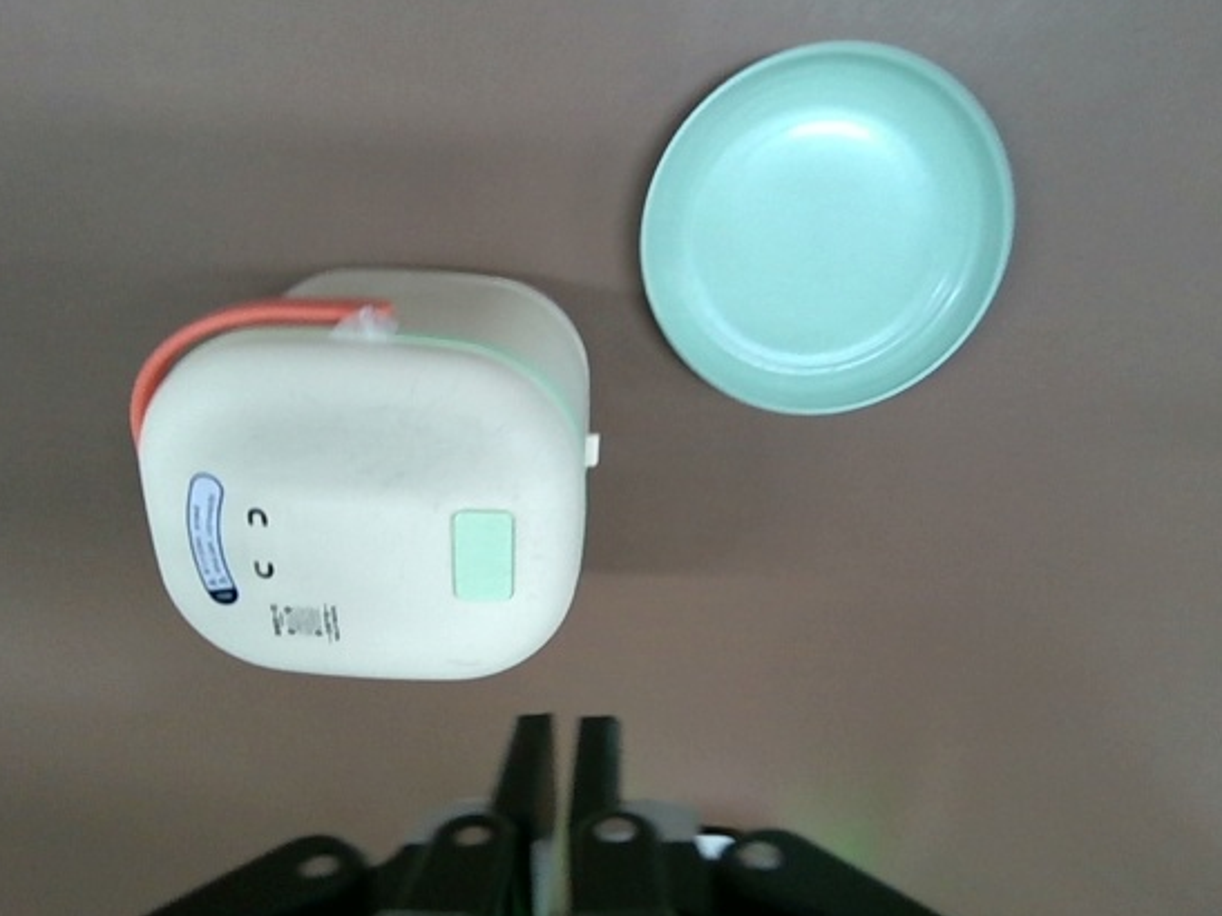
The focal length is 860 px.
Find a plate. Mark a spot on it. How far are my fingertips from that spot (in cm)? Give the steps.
Where the fingertips would meet: pixel (574, 740), depth: about 15.5 cm
Plate: pixel (829, 208), depth: about 47.4 cm
Forward = object depth - fingertip depth = 47.4 - 15.5 = 31.9 cm
Right of the fingertips: about 12.1 cm
Down from the fingertips: about -18.3 cm
Total distance = sqrt(forward^2 + right^2 + down^2) = sqrt(31.9^2 + 12.1^2 + (-18.3)^2) = 38.7 cm
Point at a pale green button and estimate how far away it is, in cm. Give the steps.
Pixel: (481, 532)
Edge pixels: (452, 555), (512, 555)
Apparent size = 512 - 452 = 60 px
Actual size: about 2.5 cm
Depth = focal length * actual size / apparent size = 860 * 2.5 / 60 = 35.8 cm
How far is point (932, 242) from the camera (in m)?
0.479
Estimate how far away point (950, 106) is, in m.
0.442
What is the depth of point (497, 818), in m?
0.115
